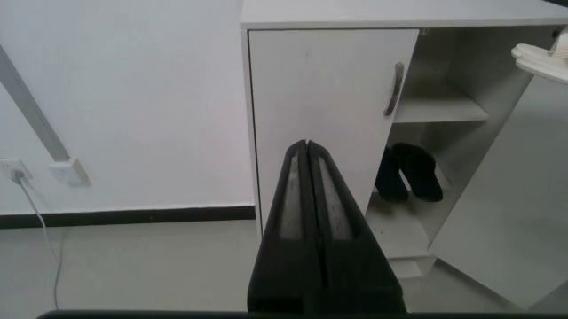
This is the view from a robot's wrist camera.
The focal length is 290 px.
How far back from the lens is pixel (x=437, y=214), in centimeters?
78.2 centimeters from the camera.

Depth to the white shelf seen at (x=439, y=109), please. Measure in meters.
Looks like 0.594 meters.

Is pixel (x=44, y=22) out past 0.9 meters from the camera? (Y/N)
N

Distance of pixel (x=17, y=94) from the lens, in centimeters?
Around 68.4 centimeters.

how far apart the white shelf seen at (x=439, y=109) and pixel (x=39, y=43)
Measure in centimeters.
About 86.8 centimeters.

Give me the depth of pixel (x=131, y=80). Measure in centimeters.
Its depth is about 69.4 centimeters.

